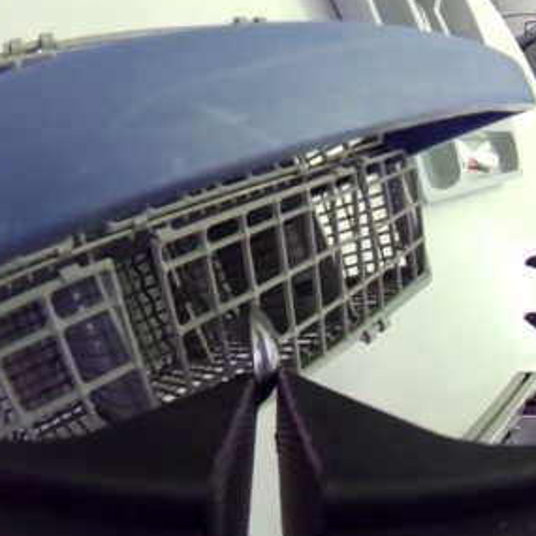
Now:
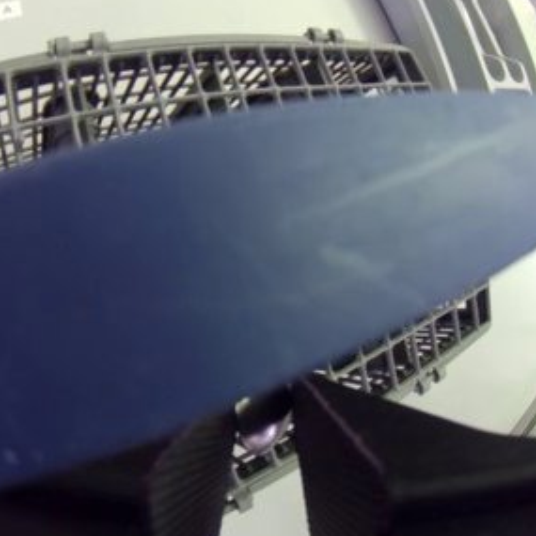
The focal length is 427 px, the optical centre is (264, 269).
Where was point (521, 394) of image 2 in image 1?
[477, 400]
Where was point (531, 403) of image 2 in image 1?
[486, 409]
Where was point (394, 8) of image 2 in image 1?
[346, 11]
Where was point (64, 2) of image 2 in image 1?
out of view
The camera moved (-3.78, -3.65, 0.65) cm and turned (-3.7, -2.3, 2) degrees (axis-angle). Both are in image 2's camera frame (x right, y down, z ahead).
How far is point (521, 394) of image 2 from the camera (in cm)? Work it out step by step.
In image 1: (477, 400)
Lens distortion: too large to triangulate
Estimated depth ≈ 42.8 cm
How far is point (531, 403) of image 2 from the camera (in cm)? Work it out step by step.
In image 1: (486, 409)
Lens distortion: too large to triangulate
Estimated depth ≈ 44.2 cm
